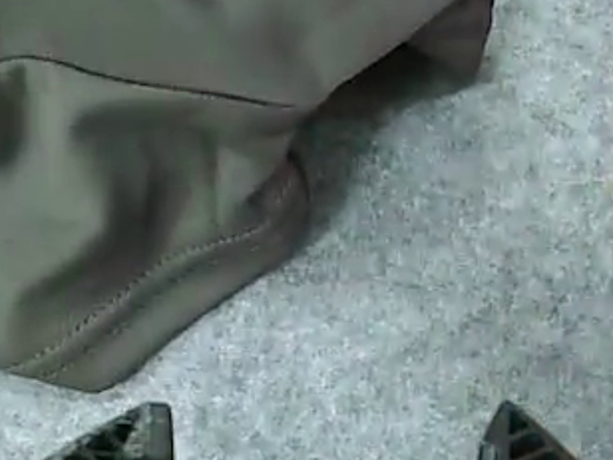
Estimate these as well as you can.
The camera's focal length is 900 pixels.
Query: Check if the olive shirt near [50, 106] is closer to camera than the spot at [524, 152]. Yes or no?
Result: yes
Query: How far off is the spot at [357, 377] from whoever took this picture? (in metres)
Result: 0.209 m
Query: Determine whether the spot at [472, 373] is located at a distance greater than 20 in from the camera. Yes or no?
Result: no
